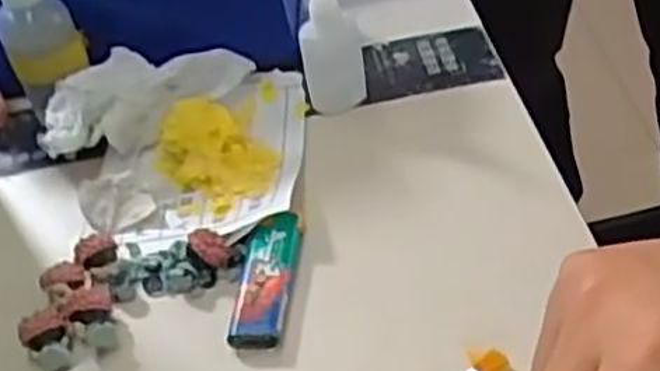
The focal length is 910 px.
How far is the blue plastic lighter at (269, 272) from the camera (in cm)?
41.5
